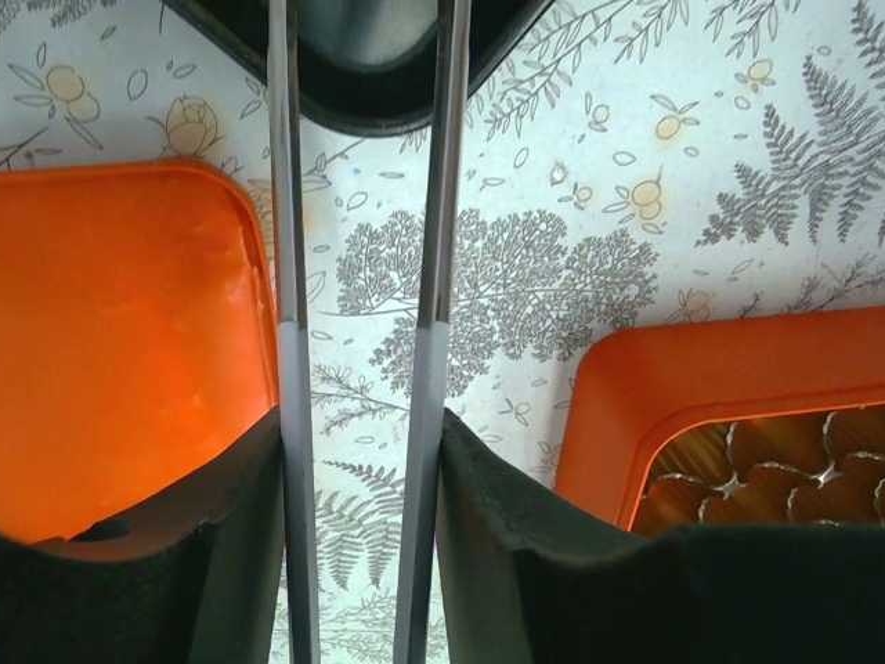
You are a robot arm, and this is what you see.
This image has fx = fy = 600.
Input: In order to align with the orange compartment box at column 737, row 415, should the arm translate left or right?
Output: Right.
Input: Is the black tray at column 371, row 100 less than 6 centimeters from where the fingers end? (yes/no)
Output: No
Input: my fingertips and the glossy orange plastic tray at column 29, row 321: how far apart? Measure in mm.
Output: Something like 145 millimeters.
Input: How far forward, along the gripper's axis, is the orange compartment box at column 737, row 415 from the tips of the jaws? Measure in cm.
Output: About 3.1 centimeters along the axis.
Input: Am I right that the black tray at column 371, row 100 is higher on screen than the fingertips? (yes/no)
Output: Yes.
